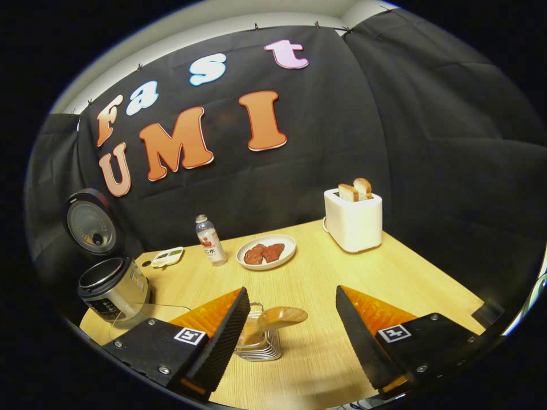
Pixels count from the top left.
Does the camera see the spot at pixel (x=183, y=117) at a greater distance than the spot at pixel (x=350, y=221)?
yes
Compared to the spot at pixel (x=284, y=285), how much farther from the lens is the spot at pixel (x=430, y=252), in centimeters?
14.5 cm
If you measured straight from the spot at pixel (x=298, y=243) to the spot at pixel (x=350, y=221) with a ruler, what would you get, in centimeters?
23.7 cm
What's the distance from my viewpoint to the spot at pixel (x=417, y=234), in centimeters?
61.2 cm
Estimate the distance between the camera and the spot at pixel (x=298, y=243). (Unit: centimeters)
60.1 cm
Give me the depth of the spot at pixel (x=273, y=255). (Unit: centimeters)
52.6 cm
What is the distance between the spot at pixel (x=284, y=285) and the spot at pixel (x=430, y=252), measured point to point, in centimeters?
66.5 cm
